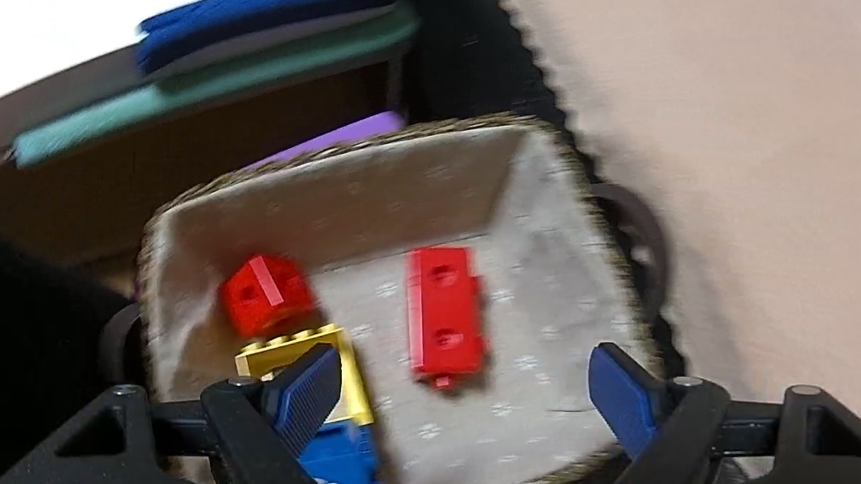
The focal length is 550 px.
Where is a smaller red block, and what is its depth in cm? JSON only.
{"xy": [267, 295], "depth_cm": 28.3}
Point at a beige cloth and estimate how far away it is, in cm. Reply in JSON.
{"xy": [755, 44], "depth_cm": 28.4}
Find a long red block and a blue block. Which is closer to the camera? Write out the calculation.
Long red block: at (446, 317), depth ≈ 29.9 cm
Blue block: at (345, 462), depth ≈ 22.5 cm
Compare the depths: 22.5 < 29.9
Closer to the camera: blue block
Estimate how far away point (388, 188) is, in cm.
30.1
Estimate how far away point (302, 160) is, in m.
0.27
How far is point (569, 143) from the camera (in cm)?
29.5
